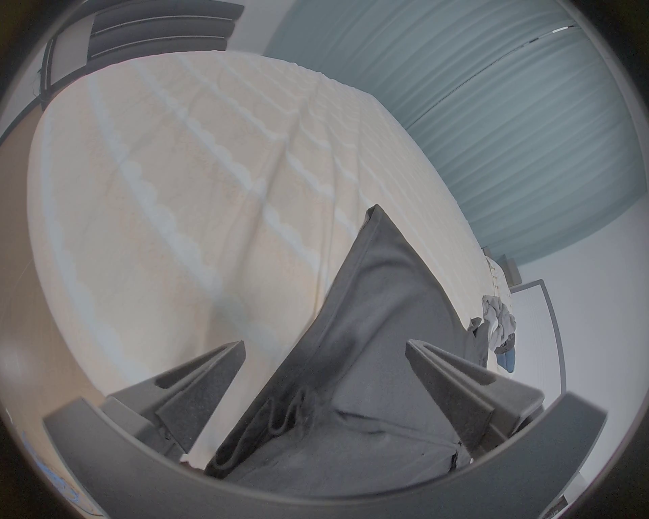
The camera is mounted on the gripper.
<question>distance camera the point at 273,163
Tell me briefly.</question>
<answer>From where the picture was taken, the point at 273,163 is about 6.4 in away.</answer>
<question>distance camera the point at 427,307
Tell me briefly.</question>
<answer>From where the picture was taken, the point at 427,307 is about 9.2 in away.</answer>
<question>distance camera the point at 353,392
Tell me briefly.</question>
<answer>From where the picture was taken, the point at 353,392 is about 4.9 in away.</answer>
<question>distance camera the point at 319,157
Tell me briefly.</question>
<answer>From where the picture was taken, the point at 319,157 is about 8.5 in away.</answer>
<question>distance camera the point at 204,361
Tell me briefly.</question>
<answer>From where the picture was taken, the point at 204,361 is about 2.4 in away.</answer>
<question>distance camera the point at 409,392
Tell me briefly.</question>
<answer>From where the picture was taken, the point at 409,392 is about 6.4 in away.</answer>
